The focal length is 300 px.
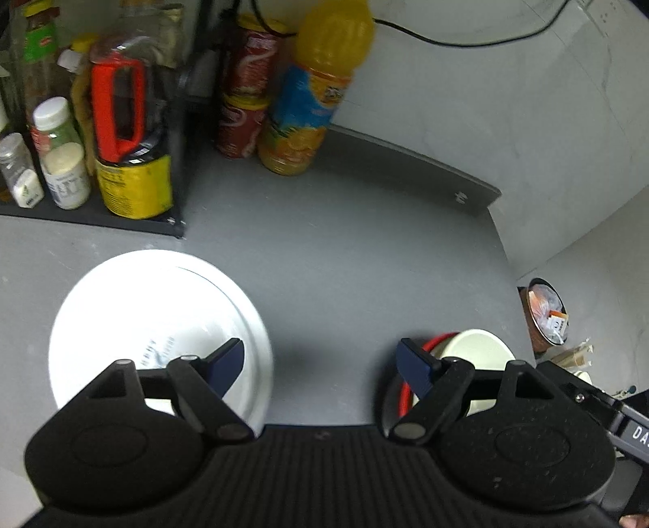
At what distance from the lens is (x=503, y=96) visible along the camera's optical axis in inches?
14.54

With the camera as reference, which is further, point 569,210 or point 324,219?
point 569,210

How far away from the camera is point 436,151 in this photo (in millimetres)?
488

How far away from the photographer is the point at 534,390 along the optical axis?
74 millimetres

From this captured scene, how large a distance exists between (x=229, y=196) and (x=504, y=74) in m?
0.45

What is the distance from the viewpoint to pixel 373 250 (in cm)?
41.1

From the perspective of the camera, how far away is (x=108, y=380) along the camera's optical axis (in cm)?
7.5

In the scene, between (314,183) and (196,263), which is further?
(314,183)

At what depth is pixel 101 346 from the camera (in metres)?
0.22

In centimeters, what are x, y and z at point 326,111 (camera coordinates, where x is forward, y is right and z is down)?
(32.3, 0.6, -18.8)

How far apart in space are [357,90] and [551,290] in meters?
0.84

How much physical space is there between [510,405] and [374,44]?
422mm

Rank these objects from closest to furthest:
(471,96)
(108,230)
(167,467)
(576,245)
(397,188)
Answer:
1. (167,467)
2. (108,230)
3. (471,96)
4. (397,188)
5. (576,245)

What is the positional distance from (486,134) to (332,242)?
0.35 meters

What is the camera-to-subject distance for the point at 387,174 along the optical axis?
0.51m

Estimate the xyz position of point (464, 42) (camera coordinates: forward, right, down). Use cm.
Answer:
(29.6, 20.0, -31.8)

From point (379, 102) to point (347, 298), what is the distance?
29.5 centimetres

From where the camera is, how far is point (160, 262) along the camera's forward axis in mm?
264

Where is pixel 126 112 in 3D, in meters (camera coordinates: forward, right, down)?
(0.191, -0.164, -0.134)

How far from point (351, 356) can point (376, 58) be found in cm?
38.7

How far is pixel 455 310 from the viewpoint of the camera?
418 millimetres

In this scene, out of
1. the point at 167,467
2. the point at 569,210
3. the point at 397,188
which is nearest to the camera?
the point at 167,467

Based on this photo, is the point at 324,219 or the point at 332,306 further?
the point at 324,219
